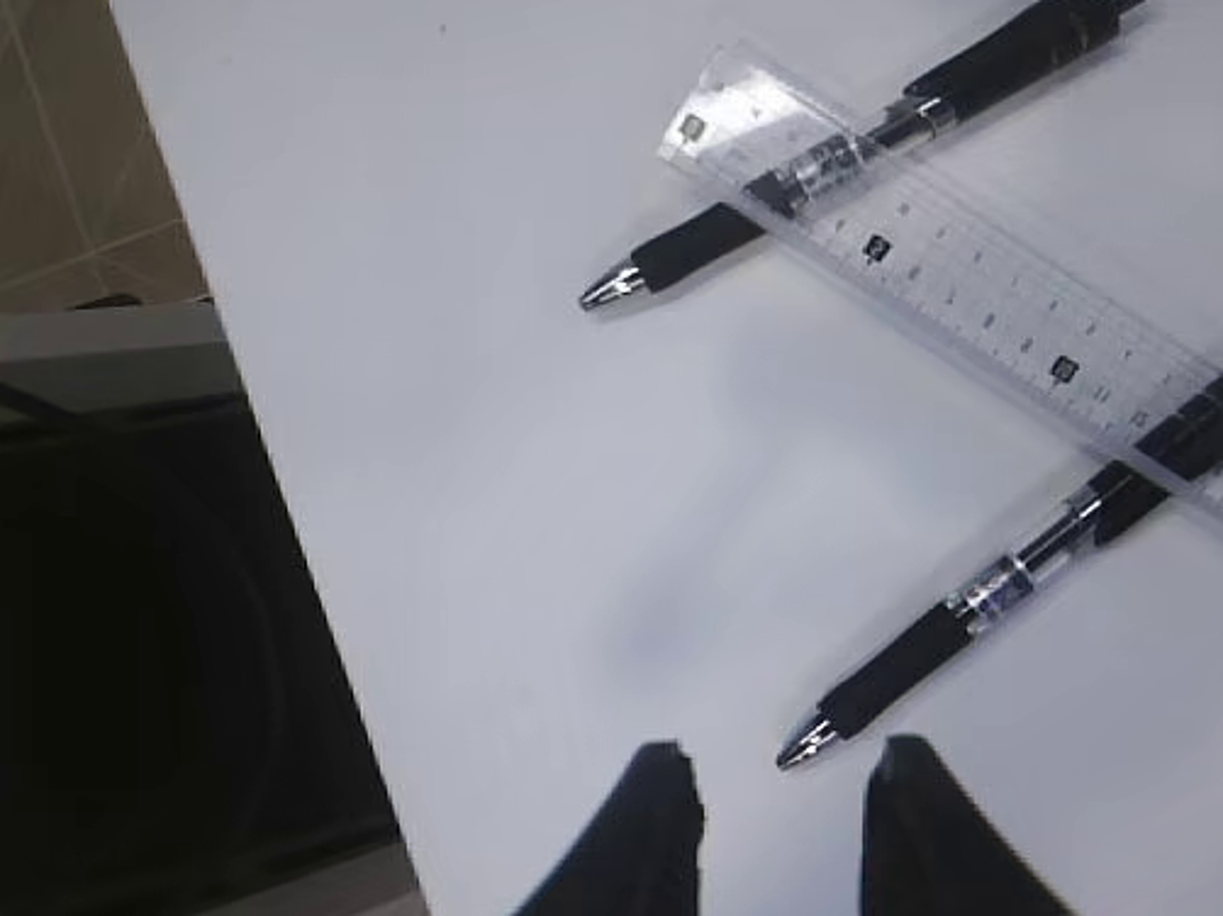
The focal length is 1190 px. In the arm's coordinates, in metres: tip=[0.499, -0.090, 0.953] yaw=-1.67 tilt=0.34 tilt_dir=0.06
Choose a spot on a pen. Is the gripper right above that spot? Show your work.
Pen: pixel (666, 259)
Where the gripper would land: (796, 567)
Error right in the image ≈ -0.030 m
Error up in the image ≈ 0.073 m
Image right, in the arm's axes = (cos(yaw), sin(yaw)) = (cos(-1.67), sin(-1.67)) = (-0.099, -0.995)
Image up, in the arm's axes = (-sin(yaw), cos(yaw)) = (0.995, -0.099)
Move = error right * image right + error up * image up = -0.030 * (-0.099, -0.995) + 0.073 * (0.995, -0.099) = (0.076, 0.023) m
Goal = tip + move = (0.499, -0.090) + (0.076, 0.023) = (0.575, -0.067) m
Length of the move = sqrt(0.076^2 + 0.023^2) = 0.079 m
Lined up (within 0.02 m)? 0.079 >= 0.02, so no
